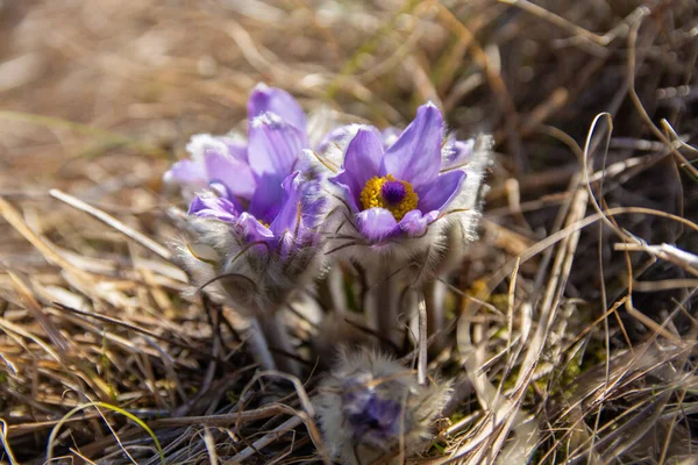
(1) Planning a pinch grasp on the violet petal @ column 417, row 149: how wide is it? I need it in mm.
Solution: 15 millimetres.
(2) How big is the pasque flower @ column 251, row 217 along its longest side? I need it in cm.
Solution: 8.8 centimetres.
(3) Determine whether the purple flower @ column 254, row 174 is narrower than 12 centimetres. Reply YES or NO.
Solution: YES.
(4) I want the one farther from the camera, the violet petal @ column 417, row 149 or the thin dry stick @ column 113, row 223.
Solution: The thin dry stick.
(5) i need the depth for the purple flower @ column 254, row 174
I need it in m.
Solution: 0.297 metres.
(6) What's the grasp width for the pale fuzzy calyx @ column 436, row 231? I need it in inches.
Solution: 2.0 inches.
